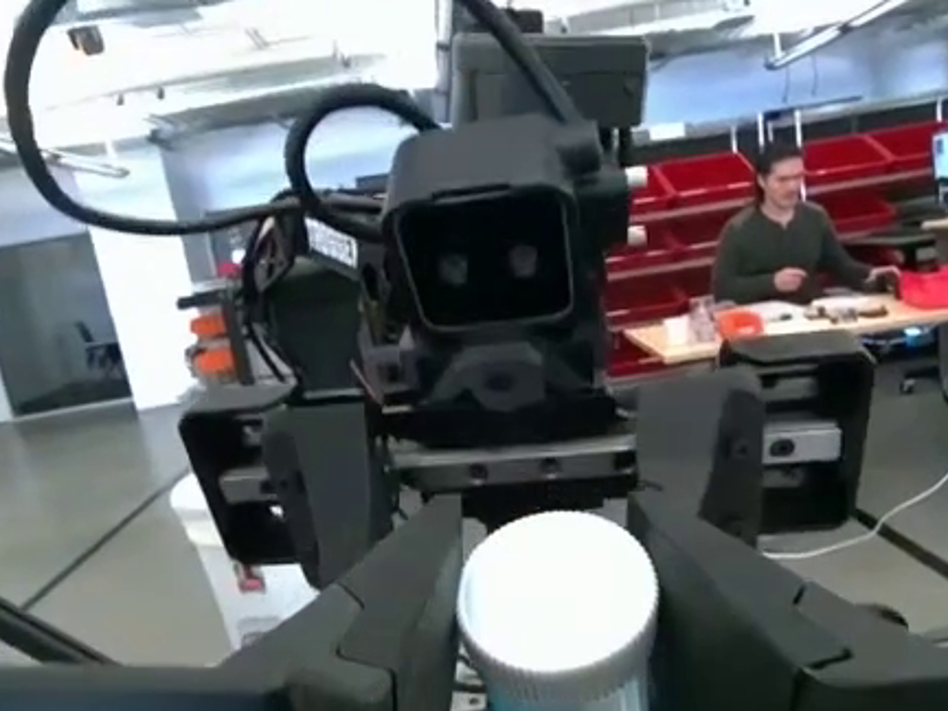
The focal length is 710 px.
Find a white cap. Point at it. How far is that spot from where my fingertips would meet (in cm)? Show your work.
Where the fingertips would meet: at (541, 519), depth ~ 10.9 cm
White cap: at (560, 591), depth ~ 9.2 cm
Ahead = object depth - fingertip depth = 9.2 - 10.9 = -1.7 cm
Right of the fingertips ~ 0.1 cm
Down from the fingertips ~ 0.7 cm
Straight-line distance = sqrt(ahead**2 + right**2 + down**2) = sqrt((-1.7)**2 + 0.1**2 + 0.7**2) = 1.8 cm
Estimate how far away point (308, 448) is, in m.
0.186
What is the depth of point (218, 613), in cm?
269.4
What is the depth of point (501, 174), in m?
0.172
